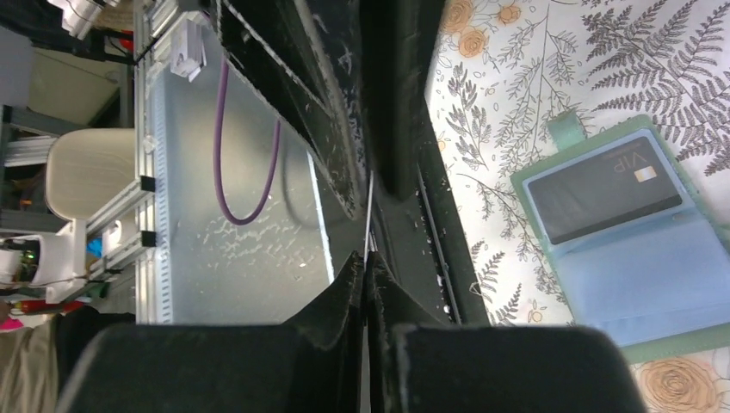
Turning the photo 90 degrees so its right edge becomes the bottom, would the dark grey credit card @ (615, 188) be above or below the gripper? below
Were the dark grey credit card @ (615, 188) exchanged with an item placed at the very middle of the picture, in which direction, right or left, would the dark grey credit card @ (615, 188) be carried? left
